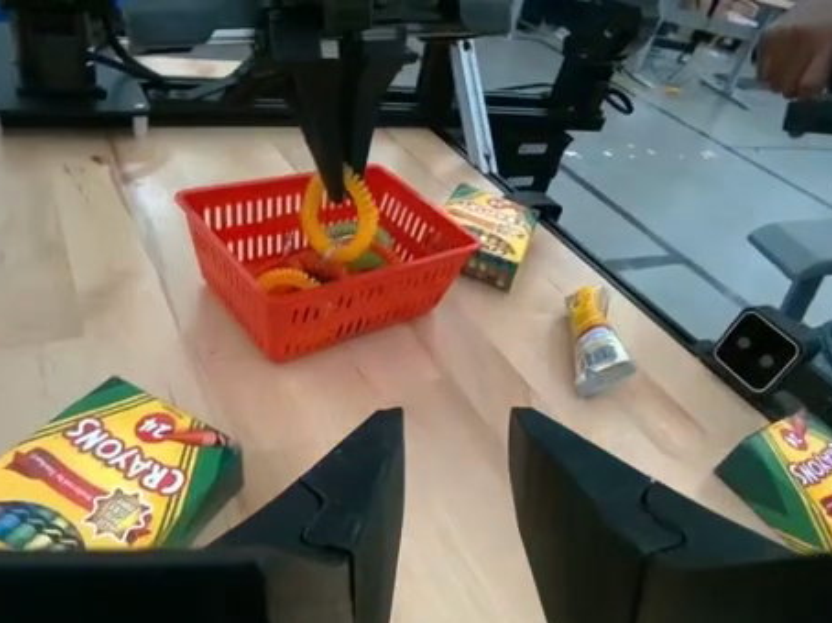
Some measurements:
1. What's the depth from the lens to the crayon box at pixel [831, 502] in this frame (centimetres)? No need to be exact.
30 centimeters
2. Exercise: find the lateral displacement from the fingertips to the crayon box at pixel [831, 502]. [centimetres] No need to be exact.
21 centimeters right
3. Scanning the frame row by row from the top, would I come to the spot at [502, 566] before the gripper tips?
no
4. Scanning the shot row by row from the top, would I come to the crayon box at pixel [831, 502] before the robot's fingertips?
no
